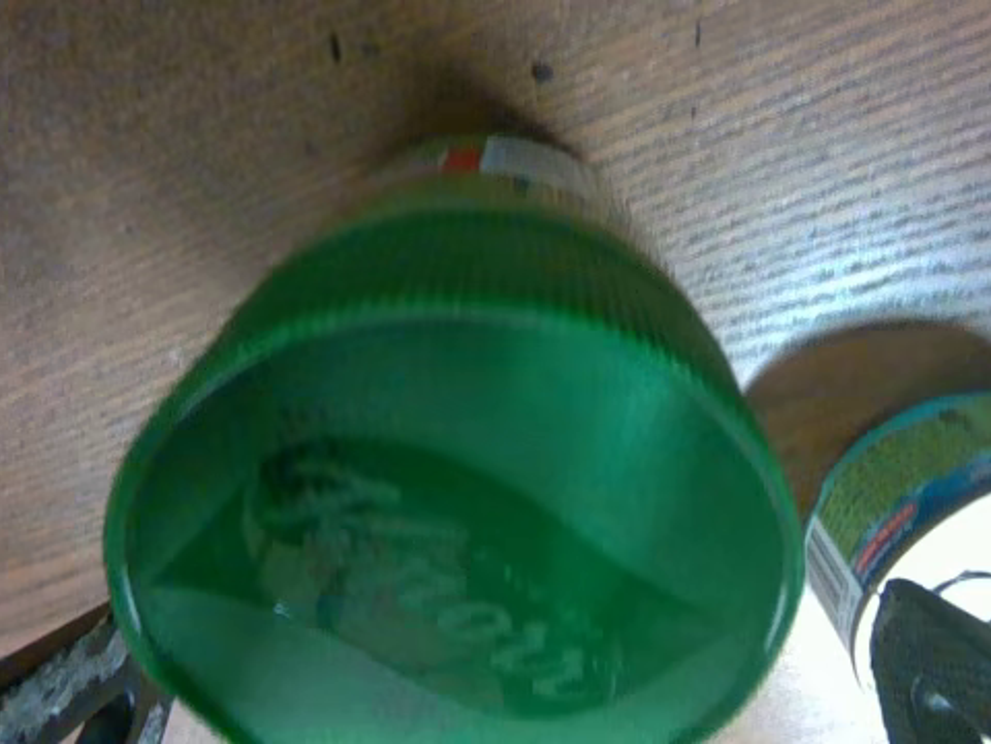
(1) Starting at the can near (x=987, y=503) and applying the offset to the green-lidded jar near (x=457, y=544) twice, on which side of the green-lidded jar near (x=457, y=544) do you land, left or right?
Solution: Left.
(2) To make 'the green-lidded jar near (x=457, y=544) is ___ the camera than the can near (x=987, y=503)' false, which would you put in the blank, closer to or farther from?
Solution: Farther from.
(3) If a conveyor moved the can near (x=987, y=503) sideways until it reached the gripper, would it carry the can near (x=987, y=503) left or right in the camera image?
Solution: Left.
